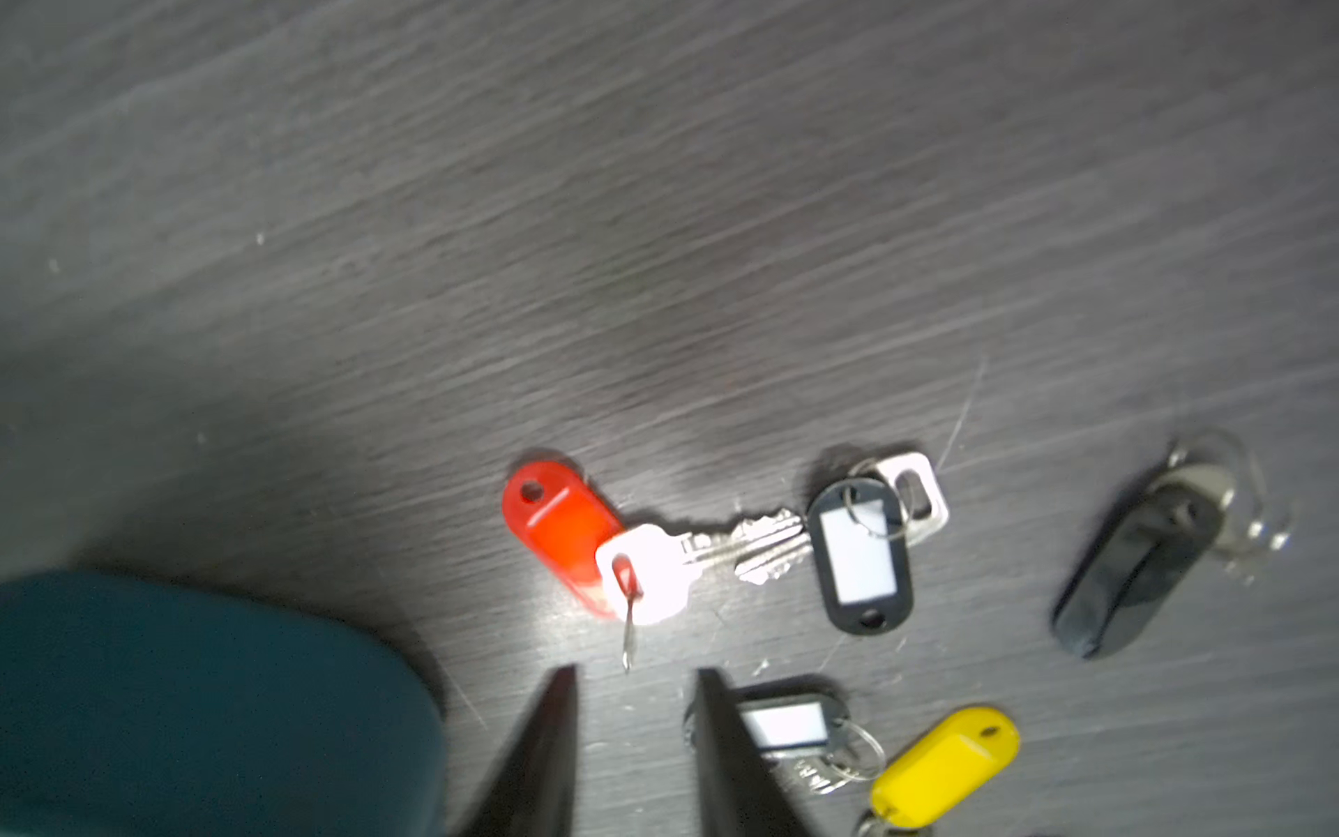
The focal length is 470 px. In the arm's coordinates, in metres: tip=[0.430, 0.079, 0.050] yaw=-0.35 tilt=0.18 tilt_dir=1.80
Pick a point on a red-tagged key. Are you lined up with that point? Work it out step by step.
Red-tagged key: pixel (566, 528)
Where the gripper would land: (667, 577)
Gap right in the picture ~ -0.026 m
Gap up in the picture ~ 0.014 m
Picture right, in the arm's axes = (cos(yaw), sin(yaw)) = (cos(-0.35), sin(-0.35)) = (0.939, -0.343)
Picture up, in the arm's axes = (-sin(yaw), cos(yaw)) = (0.343, 0.939)
Move = gap right * picture right + gap up * picture up = -0.026 * (0.939, -0.343) + 0.014 * (0.343, 0.939) = (-0.020, 0.022) m
New position = tip + move = (0.430, 0.079) + (-0.020, 0.022) = (0.410, 0.101) m
Length of the move = sqrt((-0.020)**2 + 0.022**2) = 0.030 m
Lined up (within 0.02 m)? 0.030 >= 0.02, so no
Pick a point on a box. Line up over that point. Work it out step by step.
Box: pixel (183, 688)
Where the gripper would land: (667, 577)
Gap right in the picture ~ -0.110 m
Gap up in the picture ~ -0.013 m
Picture right, in the arm's axes = (cos(yaw), sin(yaw)) = (cos(-0.35), sin(-0.35)) = (0.939, -0.343)
Picture up, in the arm's axes = (-sin(yaw), cos(yaw)) = (0.343, 0.939)
Move = gap right * picture right + gap up * picture up = -0.110 * (0.939, -0.343) + (-0.013) * (0.343, 0.939) = (-0.108, 0.026) m
New position = tip + move = (0.430, 0.079) + (-0.108, 0.026) = (0.322, 0.105) m
Length of the move = sqrt((-0.108)**2 + 0.026**2) = 0.111 m
Lined up already (within 0.02 m)? 0.111 >= 0.02, so no
